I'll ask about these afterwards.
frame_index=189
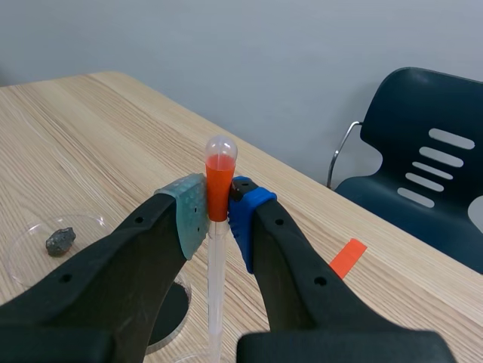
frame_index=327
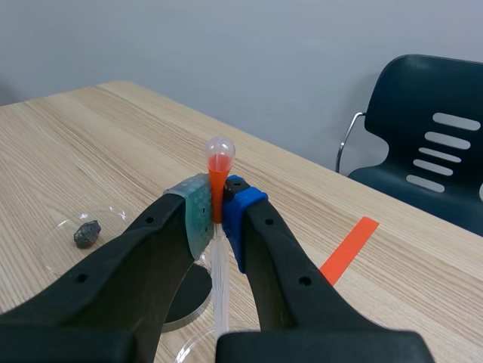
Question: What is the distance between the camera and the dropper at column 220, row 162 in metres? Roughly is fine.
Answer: about 0.12 meters

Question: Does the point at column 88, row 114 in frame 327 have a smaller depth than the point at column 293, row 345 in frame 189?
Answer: no

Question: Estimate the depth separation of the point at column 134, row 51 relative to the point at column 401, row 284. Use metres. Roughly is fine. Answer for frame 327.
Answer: about 0.64 meters

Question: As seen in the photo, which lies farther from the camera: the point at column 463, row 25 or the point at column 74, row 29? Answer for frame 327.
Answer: the point at column 74, row 29

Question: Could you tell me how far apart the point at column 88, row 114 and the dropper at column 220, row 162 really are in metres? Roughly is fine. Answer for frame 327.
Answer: about 0.55 meters

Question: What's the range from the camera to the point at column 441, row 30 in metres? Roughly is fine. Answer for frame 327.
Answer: about 0.73 meters

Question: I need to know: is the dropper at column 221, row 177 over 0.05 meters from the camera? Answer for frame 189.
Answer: yes

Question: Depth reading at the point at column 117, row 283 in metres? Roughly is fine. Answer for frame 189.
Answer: about 0.07 meters

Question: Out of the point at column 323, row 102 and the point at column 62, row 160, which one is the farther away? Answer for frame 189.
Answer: the point at column 323, row 102

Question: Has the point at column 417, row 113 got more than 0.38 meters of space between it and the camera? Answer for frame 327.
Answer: yes

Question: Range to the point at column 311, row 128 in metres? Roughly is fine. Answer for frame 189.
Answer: about 0.95 meters

